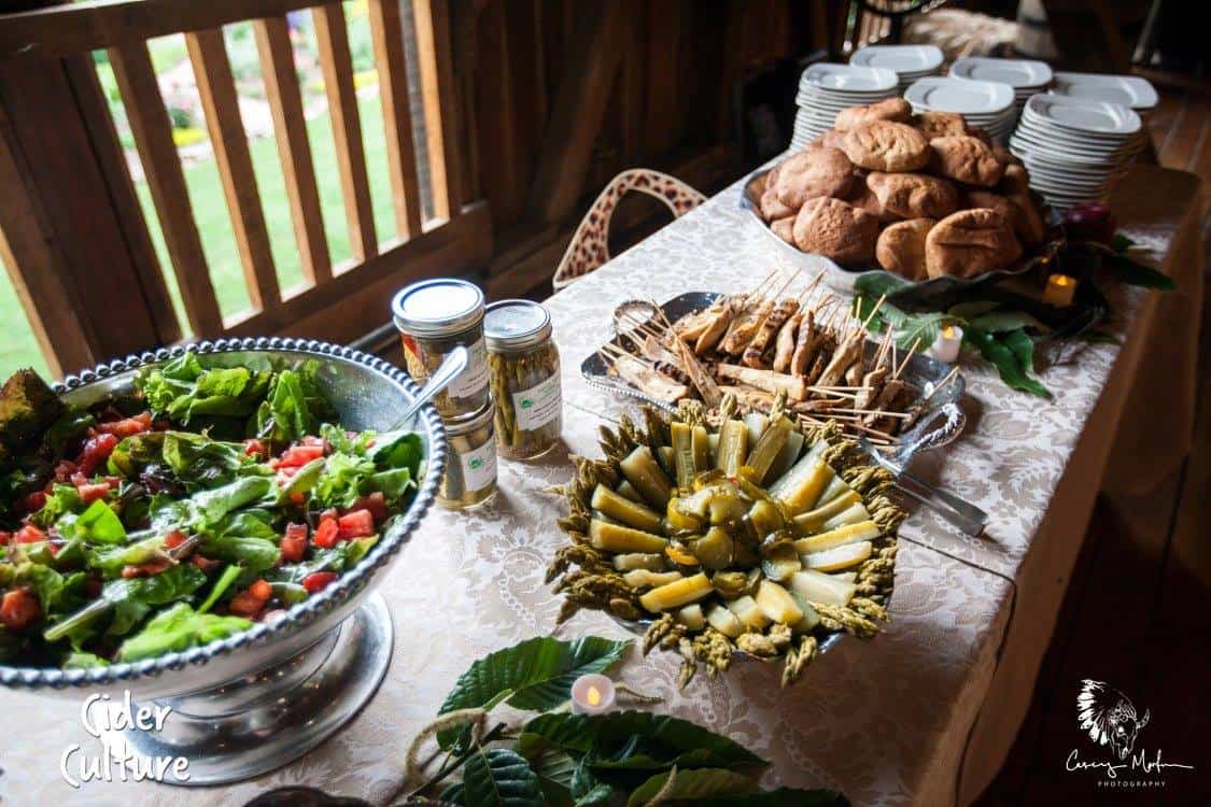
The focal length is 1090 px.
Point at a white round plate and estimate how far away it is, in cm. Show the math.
Position in the image: (960, 96)
Opposite edges: (904, 93), (1013, 99)
Size in pixels = sqrt((1013 - 904)^2 + (99 - 93)^2) = 109 px
Physical size ≈ 21.0 cm
Depth = focal length * physical size / size in pixels = 1090 * 21.0 / 109 = 210.0 cm
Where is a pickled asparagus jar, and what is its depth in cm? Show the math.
Position in the image: (523, 378)
Opposite edges: (515, 300), (532, 457)
Size in pixels = sqrt((532 - 515)^2 + (457 - 300)^2) = 158 px
Physical size ≈ 18.0 cm
Depth = focal length * physical size / size in pixels = 1090 * 18.0 / 158 = 124.2 cm
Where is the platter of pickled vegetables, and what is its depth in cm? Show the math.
Position in the image: (732, 535)
Opposite edges: (560, 523), (893, 550)
Size in pixels = sqrt((893 - 560)^2 + (550 - 523)^2) = 334 px
Physical size ≈ 32.1 cm
Depth = focal length * physical size / size in pixels = 1090 * 32.1 / 334 = 104.8 cm
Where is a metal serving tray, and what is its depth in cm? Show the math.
Position in the image: (918, 376)
Opposite edges: (591, 353), (966, 415)
Size in pixels = sqrt((966 - 591)^2 + (415 - 353)^2) = 380 px
Physical size ≈ 47.3 cm
Depth = focal length * physical size / size in pixels = 1090 * 47.3 / 380 = 135.7 cm
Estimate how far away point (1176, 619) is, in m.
2.083
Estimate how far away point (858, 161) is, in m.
1.668
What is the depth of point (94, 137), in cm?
190.8
